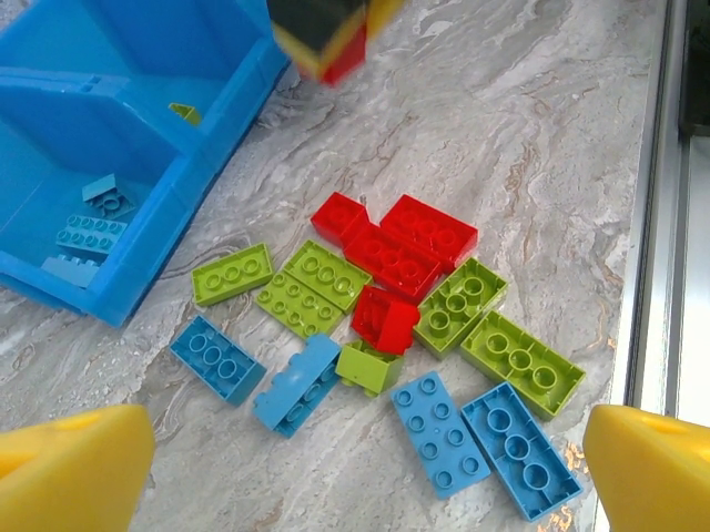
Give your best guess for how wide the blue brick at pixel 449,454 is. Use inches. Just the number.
1.2
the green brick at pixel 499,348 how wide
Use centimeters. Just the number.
3.0
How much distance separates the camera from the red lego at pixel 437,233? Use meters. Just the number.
0.308
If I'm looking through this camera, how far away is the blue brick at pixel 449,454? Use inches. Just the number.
9.4
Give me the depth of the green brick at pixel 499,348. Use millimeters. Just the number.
270
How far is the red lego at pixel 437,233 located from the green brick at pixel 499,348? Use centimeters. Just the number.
9.0
